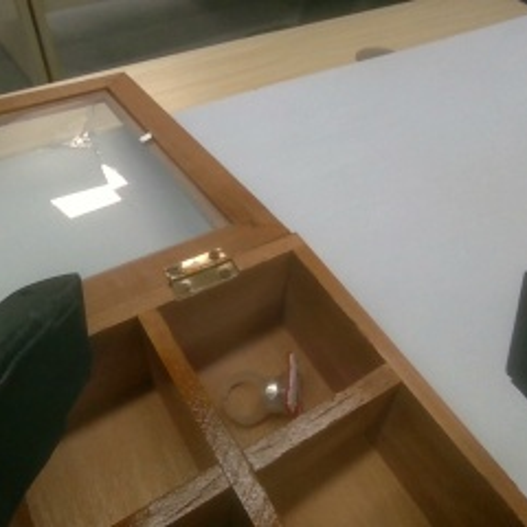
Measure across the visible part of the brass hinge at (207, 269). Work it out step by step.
Real span ≈ 2.5 cm
Endpoints: (170, 285), (231, 260)
Apparent span = √((231 - 170)² + (285 - 260)²) = 66 px
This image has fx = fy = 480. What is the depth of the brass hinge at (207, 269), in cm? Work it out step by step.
Depth = focal length × real span / apparent span = 480 × 2.5 / 66 = 18.2 cm
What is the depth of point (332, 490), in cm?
17.8
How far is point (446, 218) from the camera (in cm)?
27.7
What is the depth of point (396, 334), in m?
0.225
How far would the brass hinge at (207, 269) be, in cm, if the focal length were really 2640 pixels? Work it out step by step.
Depth = focal length × real span / apparent span = 2640 × 2.5 / 66 = 100.0 cm
